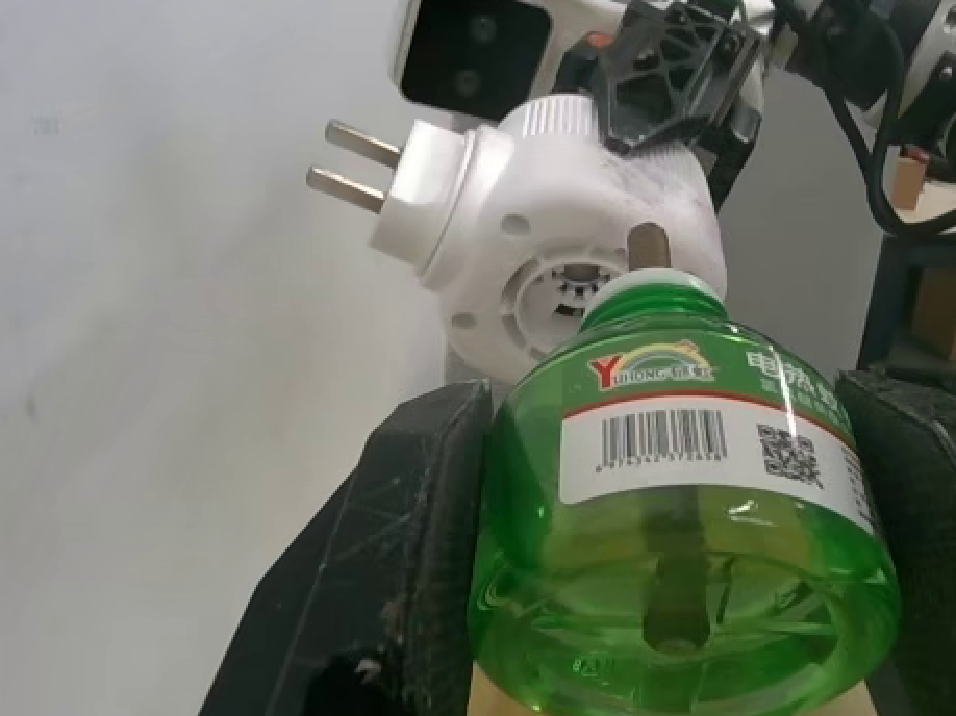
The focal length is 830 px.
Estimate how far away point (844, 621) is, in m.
0.076
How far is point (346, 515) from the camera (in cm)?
6.7
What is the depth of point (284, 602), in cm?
6.1
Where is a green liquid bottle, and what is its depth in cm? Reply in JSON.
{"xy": [632, 596], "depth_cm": 7.4}
